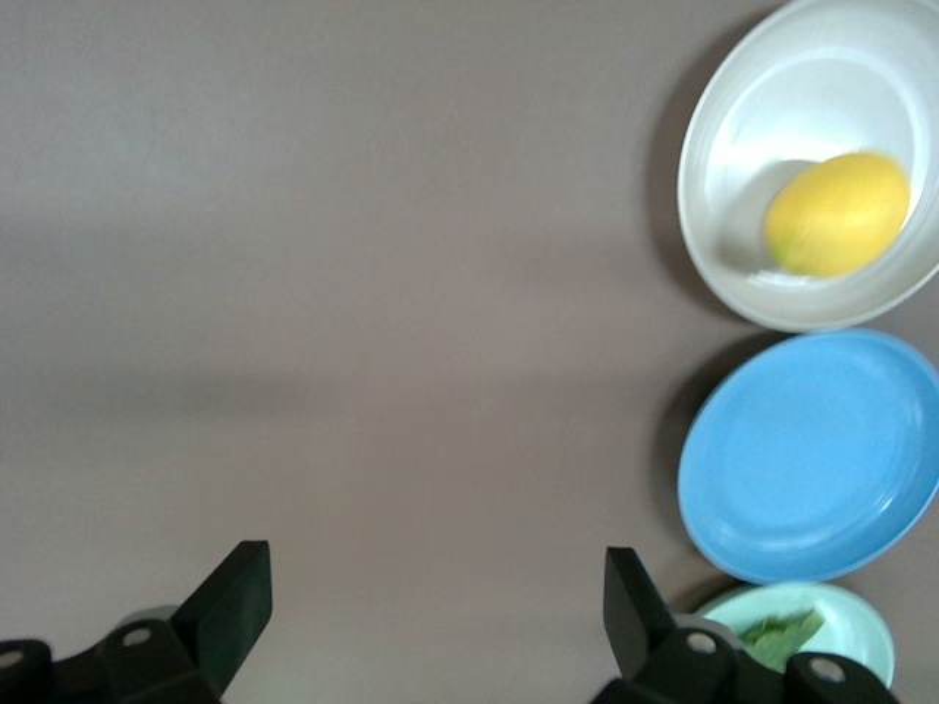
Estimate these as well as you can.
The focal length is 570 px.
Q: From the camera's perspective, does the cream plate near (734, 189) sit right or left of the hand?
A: right
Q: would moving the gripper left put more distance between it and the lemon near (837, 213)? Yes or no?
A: yes
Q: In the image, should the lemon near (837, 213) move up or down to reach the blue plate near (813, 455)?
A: down
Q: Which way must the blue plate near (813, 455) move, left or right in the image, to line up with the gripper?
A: left
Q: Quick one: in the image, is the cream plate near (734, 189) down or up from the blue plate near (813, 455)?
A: up
